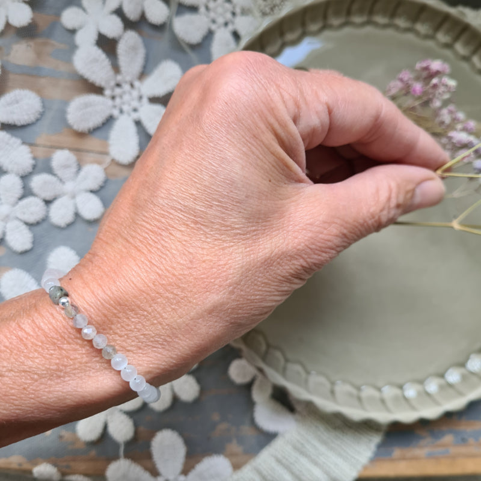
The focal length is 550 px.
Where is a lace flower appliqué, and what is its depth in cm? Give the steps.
Pixel: (121, 94)
Endpoints: (111, 156), (134, 32)
Apparent size = sqrt((134 - 111)^2 + (156 - 32)^2) = 126 px
Physical size ≈ 6.4 cm
Depth = focal length * physical size / apparent size = 550 * 6.4 / 126 = 27.9 cm
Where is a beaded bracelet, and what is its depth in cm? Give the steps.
Pixel: (98, 338)
Endpoints: (42, 276), (154, 401)
Apparent size = sqrt((154 - 42)^2 + (401 - 276)^2) = 168 px
Physical size ≈ 5.9 cm
Depth = focal length * physical size / apparent size = 550 * 5.9 / 168 = 19.3 cm
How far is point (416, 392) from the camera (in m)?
0.25
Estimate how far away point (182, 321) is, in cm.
19.3
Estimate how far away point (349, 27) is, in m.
0.27
